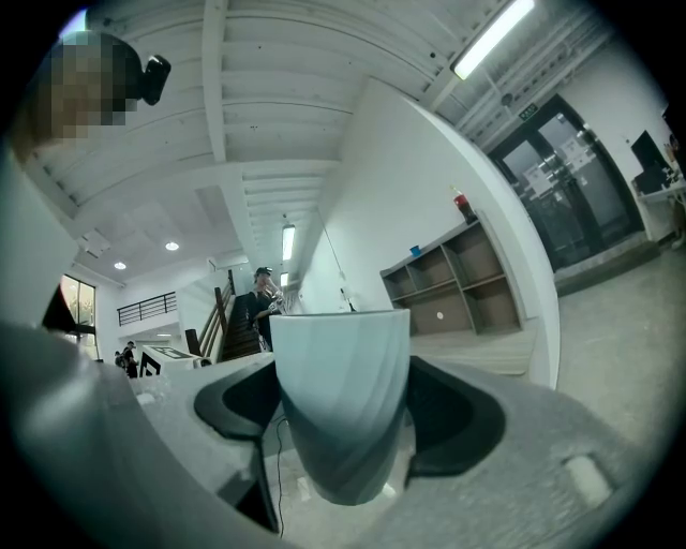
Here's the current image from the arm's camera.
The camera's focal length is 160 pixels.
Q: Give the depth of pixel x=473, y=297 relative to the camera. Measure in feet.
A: 2.6
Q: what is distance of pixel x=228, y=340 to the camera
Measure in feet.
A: 10.8
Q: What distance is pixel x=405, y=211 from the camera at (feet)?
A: 3.7
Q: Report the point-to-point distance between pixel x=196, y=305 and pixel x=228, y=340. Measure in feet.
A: 3.8
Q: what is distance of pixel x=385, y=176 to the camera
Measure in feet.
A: 3.9
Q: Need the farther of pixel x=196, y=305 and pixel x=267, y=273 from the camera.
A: pixel x=196, y=305
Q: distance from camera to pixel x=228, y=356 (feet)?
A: 9.1
